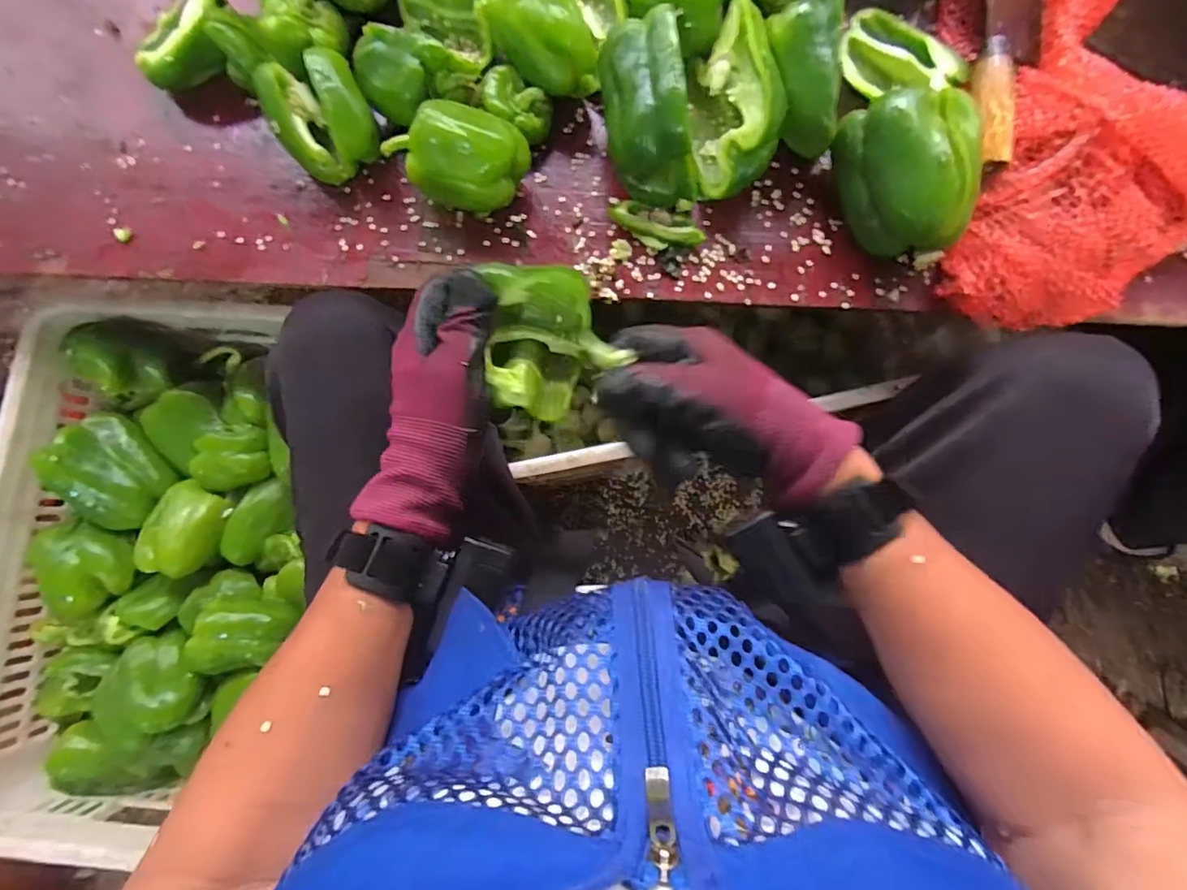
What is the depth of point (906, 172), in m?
0.37
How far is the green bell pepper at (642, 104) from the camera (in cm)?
41.7
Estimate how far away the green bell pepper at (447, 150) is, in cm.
43.1
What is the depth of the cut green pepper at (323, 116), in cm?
44.0
